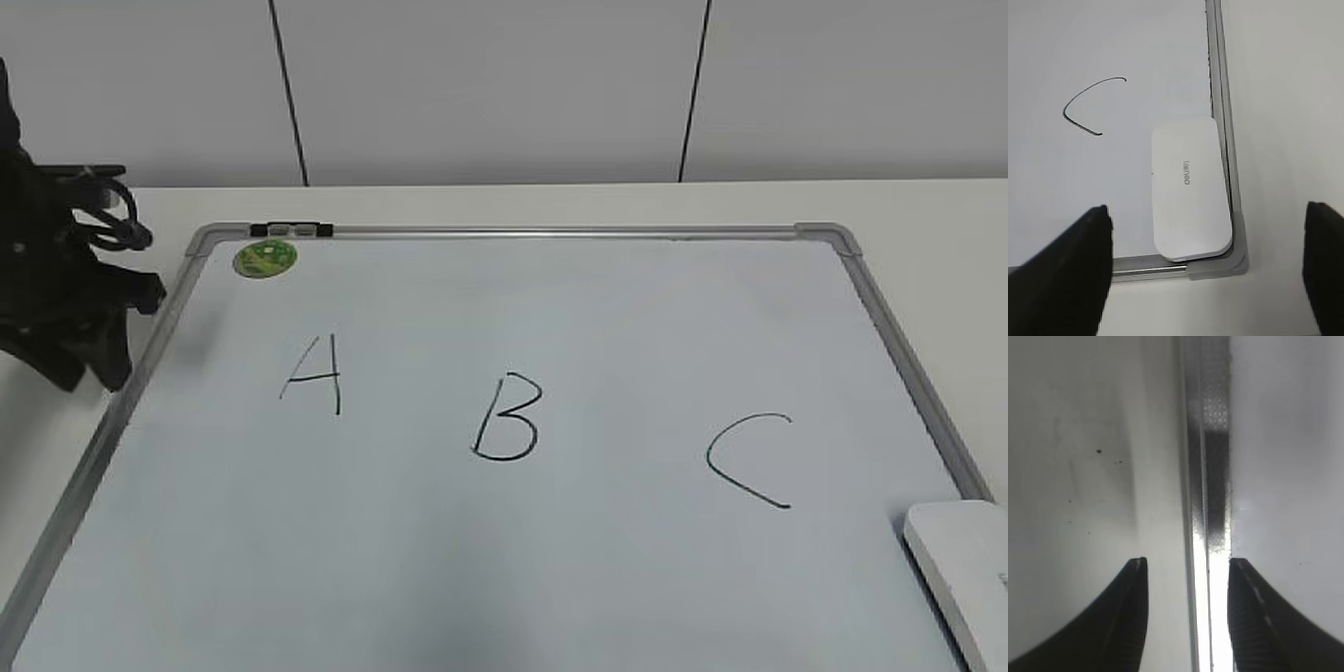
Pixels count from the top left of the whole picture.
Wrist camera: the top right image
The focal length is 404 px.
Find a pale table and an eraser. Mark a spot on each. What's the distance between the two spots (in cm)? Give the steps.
Pale table: pixel (1340, 88), depth ≈ 41.9 cm
Eraser: pixel (1189, 187), depth ≈ 33.9 cm
Offset across the image ≈ 17.9 cm
Depth offset = 41.9 - 33.9 = 8.0 cm
Total distance = sqrt(offset across the image^2 + depth offset^2) = sqrt(17.9^2 + 8.0^2) = 19.6 cm
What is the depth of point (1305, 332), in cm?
29.8
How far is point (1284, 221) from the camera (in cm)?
34.7
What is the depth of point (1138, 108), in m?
0.42
